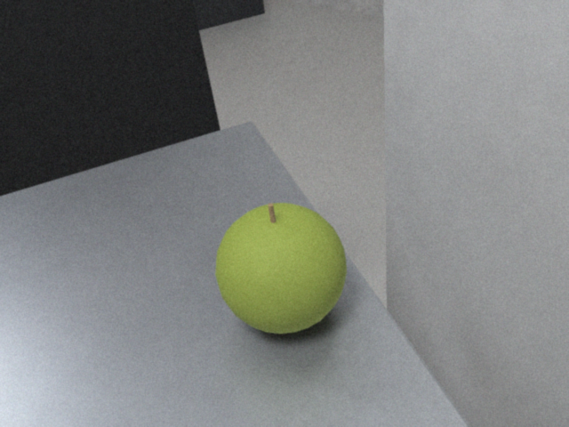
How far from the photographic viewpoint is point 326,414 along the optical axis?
265 millimetres

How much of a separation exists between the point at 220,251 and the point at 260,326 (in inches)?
1.62

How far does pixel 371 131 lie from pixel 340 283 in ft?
5.662

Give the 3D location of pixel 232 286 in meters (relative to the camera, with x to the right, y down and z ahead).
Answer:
(-0.024, 0.034, 0.274)

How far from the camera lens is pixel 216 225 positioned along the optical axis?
1.233ft

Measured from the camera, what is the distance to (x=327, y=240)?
0.278 meters

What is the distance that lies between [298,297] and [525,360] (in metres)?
0.253

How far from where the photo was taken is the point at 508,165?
0.382 meters

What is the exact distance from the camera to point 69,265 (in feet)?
1.190

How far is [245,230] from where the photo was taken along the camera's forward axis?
0.278 m

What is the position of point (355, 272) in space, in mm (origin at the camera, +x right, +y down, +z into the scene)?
(40, 33, 330)

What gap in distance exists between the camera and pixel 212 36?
8.993 ft

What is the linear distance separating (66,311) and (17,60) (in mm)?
348

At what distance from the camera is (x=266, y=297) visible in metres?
0.267

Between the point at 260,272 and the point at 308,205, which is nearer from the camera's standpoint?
the point at 260,272

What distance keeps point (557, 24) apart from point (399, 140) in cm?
22.4

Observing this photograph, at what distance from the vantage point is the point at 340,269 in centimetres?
28.1

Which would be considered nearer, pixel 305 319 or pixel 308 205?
pixel 305 319

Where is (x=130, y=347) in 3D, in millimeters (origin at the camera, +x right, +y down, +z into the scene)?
(-80, 70, 308)

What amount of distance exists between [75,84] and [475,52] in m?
0.414
